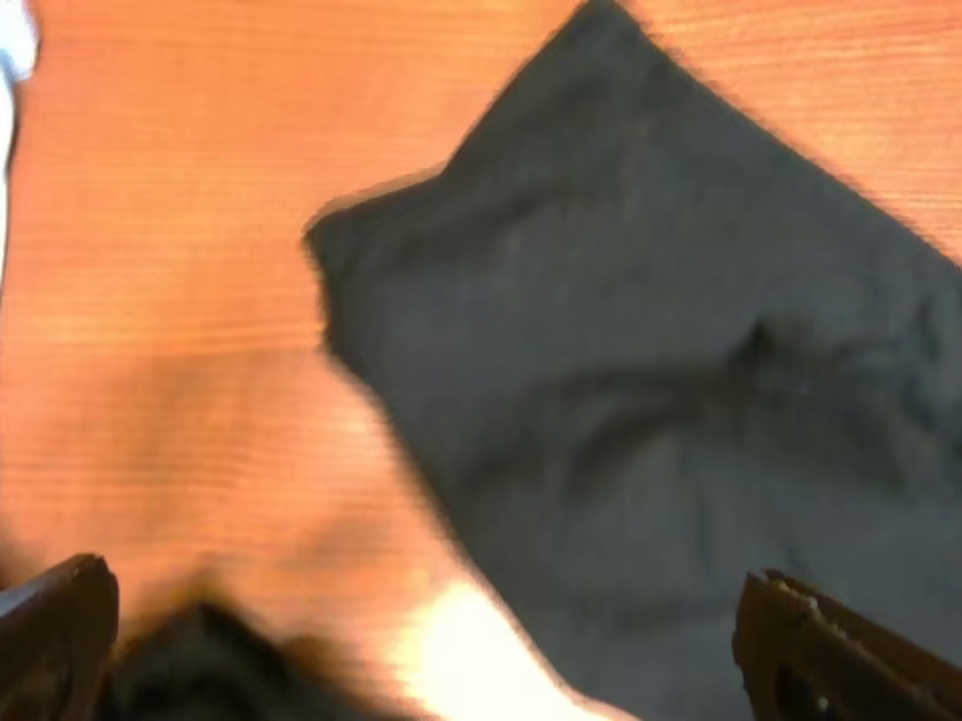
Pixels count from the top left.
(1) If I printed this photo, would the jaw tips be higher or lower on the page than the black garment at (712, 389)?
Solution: lower
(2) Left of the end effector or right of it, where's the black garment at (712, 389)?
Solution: right
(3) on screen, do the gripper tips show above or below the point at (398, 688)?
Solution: above
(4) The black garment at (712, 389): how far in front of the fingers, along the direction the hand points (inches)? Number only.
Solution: 6.3
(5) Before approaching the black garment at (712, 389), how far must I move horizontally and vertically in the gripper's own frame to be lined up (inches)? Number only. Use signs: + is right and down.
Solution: [4.5, 2.1]
